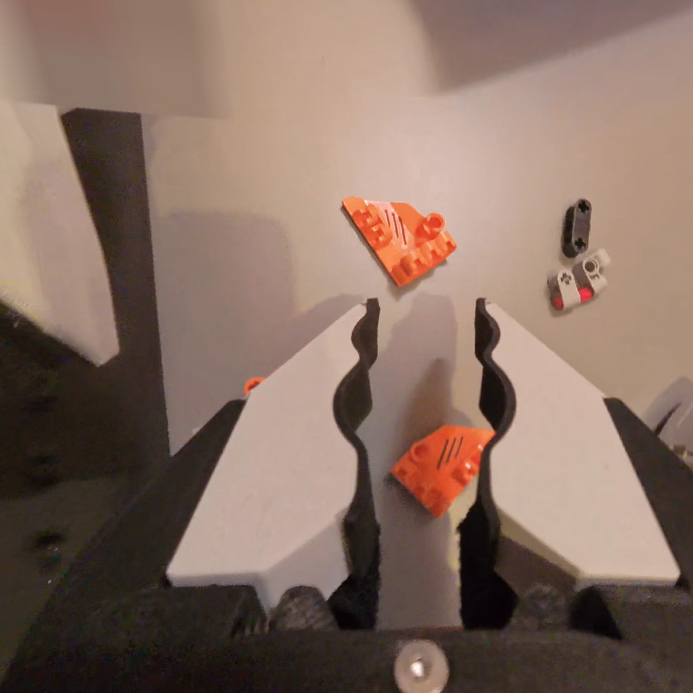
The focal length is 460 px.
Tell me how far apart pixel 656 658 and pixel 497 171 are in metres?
0.177

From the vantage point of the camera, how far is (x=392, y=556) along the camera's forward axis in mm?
165

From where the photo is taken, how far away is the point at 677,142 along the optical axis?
0.191 meters

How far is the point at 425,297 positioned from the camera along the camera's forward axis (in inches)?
6.96

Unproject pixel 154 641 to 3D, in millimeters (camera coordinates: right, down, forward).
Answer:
(-22, 35, 60)

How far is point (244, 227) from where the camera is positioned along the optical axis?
17.6cm

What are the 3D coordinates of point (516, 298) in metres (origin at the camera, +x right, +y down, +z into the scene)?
(0.071, -0.020, 0.178)

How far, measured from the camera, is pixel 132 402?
5.96 inches

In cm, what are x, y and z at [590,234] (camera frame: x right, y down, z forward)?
(10.6, -4.8, 18.3)

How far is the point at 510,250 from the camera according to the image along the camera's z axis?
0.593 feet

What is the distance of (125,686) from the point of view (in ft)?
0.184

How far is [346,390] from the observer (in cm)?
9.9

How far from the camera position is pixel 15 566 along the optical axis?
0.462 feet

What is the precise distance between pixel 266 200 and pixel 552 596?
0.521ft
